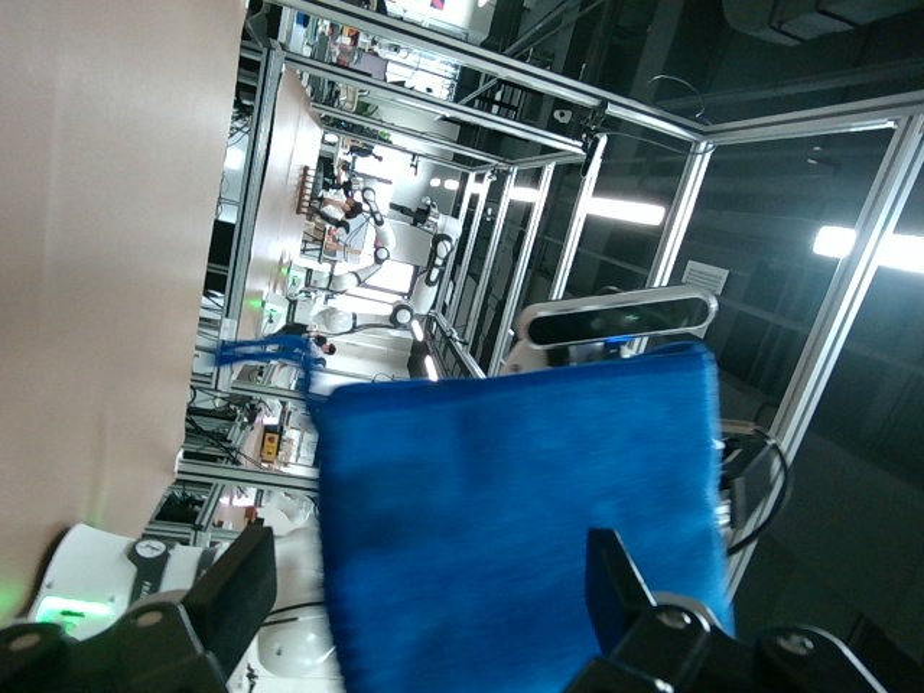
Please state the horizontal and vertical adjustment that aligns the gripper's axis with the towel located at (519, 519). (Unit: inches)
1.0 inches to the right, then 0.6 inches up
